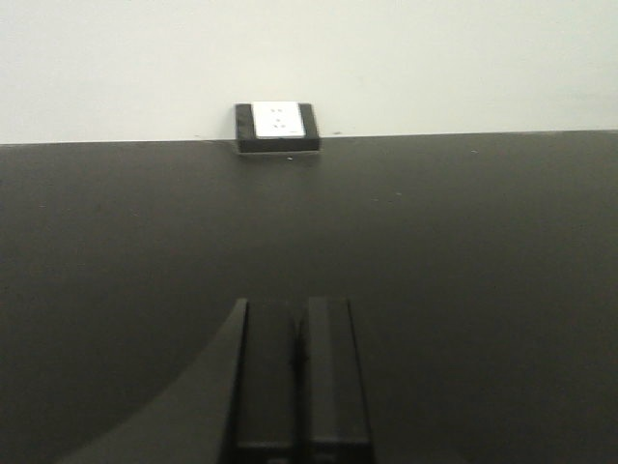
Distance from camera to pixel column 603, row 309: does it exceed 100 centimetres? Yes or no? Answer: no
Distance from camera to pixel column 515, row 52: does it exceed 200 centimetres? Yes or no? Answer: no
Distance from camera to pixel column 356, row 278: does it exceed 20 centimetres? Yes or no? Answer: yes
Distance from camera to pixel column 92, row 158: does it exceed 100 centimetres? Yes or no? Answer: no
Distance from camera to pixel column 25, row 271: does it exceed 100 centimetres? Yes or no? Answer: no
